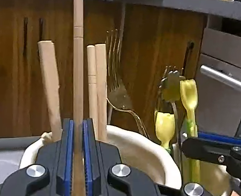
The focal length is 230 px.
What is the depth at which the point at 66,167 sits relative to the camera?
0.286ft

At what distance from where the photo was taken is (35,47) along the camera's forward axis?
2.883 feet

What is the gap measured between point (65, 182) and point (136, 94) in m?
0.906

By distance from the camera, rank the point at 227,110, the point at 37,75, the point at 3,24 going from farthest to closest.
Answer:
the point at 37,75
the point at 3,24
the point at 227,110

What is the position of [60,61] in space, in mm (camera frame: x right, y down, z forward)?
(-257, -155, 958)

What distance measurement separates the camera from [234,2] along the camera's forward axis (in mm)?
494

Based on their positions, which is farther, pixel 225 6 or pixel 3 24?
pixel 3 24

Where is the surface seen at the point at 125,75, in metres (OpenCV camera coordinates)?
(0.022, -0.101, 1.049)

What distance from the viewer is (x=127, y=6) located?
38.64 inches

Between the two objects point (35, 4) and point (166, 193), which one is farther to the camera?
point (35, 4)

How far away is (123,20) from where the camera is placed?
3.329 feet

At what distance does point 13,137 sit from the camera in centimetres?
100.5

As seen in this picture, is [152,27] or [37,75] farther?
[37,75]

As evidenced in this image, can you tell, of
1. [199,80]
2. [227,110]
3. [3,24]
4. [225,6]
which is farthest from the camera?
[3,24]

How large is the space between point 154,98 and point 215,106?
0.285m

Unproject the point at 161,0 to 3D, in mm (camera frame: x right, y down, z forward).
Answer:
(152, -327, 733)

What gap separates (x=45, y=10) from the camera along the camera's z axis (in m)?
0.837

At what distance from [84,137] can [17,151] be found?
3.570ft

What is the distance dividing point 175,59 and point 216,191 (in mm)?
617

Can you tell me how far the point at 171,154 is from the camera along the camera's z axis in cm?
20.4

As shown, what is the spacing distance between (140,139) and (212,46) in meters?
0.556

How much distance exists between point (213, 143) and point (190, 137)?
22 millimetres

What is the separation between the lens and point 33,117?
100.8 cm
